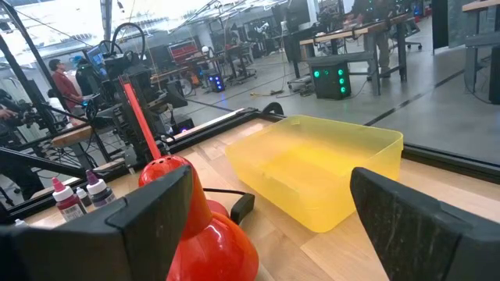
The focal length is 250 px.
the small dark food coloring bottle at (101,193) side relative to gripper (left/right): left
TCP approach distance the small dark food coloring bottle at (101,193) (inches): 11
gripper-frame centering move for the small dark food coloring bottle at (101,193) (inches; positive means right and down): -10, 7
